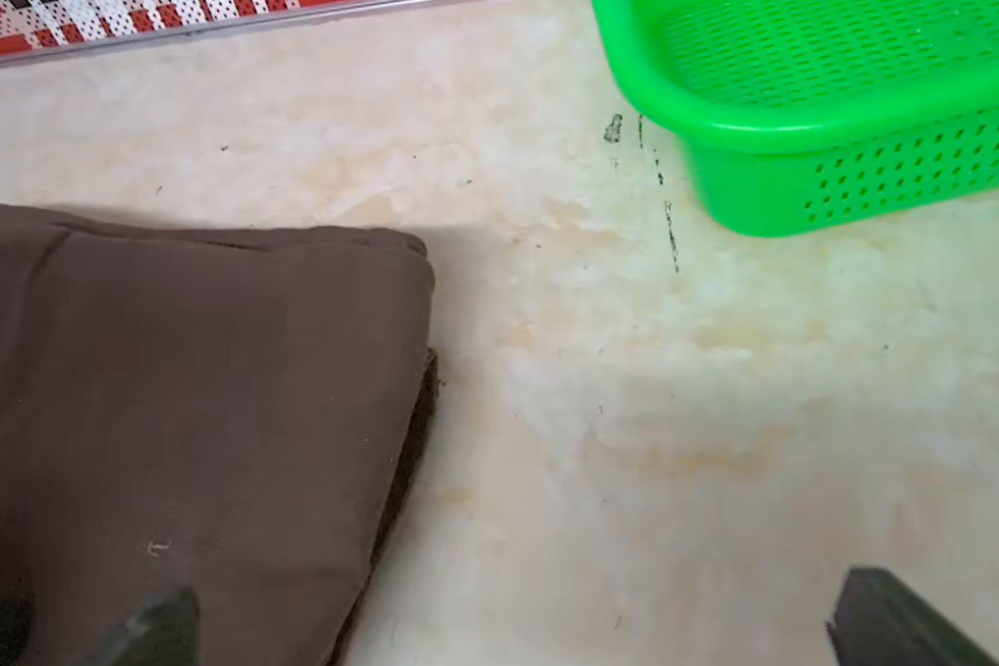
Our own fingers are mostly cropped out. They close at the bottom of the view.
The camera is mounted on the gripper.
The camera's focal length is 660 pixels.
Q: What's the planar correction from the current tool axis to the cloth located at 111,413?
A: You'd move 18.6 cm left and 10.6 cm down.
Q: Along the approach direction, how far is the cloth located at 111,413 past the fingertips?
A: The cloth located at 111,413 is 17.8 cm ahead.
